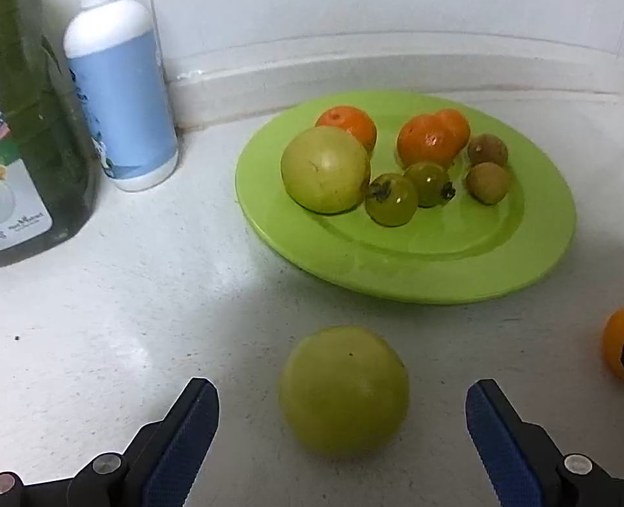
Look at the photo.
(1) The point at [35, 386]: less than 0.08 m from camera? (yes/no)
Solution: No.
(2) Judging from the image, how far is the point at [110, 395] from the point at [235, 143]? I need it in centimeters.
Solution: Looks like 21.3 cm.
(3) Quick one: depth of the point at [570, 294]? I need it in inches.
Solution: The camera is 7.6 in from the point at [570, 294].
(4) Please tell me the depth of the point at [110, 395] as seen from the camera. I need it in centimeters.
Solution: Somewhere near 16.4 cm.
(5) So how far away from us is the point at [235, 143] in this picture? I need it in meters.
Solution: Close to 0.308 m.
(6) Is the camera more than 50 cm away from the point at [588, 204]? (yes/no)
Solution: No.
